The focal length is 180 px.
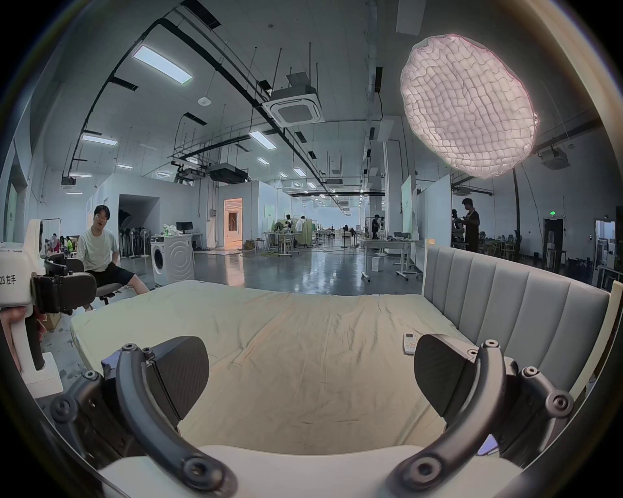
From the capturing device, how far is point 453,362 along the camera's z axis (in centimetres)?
5.3

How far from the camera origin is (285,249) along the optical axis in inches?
248.51

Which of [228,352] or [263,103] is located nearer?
[228,352]

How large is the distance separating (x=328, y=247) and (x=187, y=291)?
20.329ft

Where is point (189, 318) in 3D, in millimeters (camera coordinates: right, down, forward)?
(-627, 359, 770)

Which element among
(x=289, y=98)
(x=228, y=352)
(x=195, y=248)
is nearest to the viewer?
(x=228, y=352)

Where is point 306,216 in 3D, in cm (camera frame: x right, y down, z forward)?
(-20.5, -134.6, 748.4)

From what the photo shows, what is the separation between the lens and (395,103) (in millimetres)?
4282

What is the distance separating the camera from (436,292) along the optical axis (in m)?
0.882

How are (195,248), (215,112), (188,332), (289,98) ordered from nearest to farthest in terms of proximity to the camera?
(188,332) < (289,98) < (215,112) < (195,248)

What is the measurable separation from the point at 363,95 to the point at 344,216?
14.810ft

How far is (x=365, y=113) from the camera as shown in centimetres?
502.5

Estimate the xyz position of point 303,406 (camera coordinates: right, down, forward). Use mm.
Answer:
(-22, 411, 366)

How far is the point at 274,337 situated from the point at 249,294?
22.34 inches

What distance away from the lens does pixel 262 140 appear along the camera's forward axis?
4401 millimetres

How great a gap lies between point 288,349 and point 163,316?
0.723 m

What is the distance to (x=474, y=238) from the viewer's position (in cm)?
287.0

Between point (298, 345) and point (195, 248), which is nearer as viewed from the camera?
point (298, 345)

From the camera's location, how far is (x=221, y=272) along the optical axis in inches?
150.55

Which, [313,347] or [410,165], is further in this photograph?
[410,165]

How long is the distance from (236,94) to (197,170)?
3.717 meters

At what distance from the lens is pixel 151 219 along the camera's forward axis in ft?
17.301

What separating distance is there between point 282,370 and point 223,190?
8459mm
